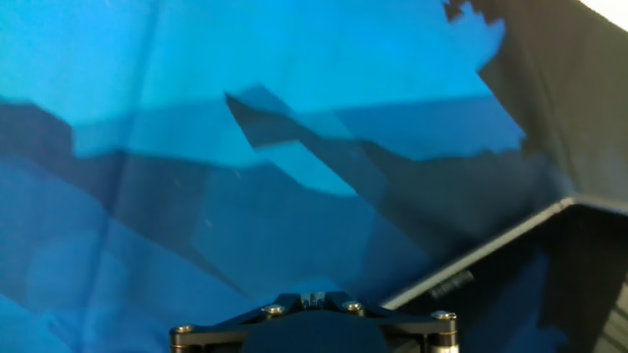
Question: Checking: how far is the surface at (268, 209) from my camera right now? Answer in millimeters.
Answer: ~388 mm

Question: Which is at less depth: the surface at (543, 326) or the surface at (93, 168)?
Answer: the surface at (93, 168)

Question: How far off is the surface at (289, 184) from whoever took this picture? Answer in millimeters.
Answer: ~392 mm

Question: how far away is the surface at (589, 49) from the camera in this shot
Answer in millimeters.
Answer: ~499 mm

Question: Tell me the distance from the viewpoint to the surface at (158, 251). Answer in millimeters.
Answer: ~357 mm

Question: Find the distance between the surface at (158, 251) and the surface at (289, 184). Answer in millimeters.
Answer: ~122 mm

